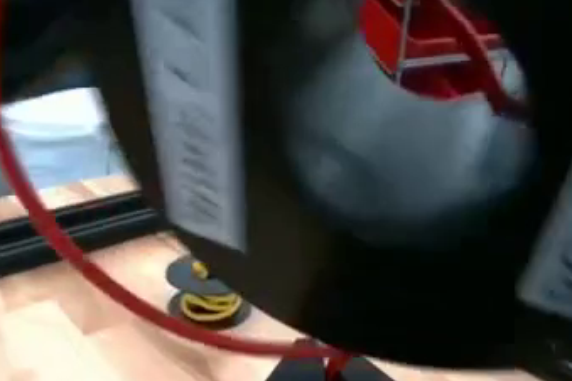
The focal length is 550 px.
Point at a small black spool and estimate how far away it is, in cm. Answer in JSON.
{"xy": [206, 304], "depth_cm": 42.3}
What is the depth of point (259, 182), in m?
0.063
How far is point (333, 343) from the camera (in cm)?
7.6
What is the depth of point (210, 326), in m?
0.422
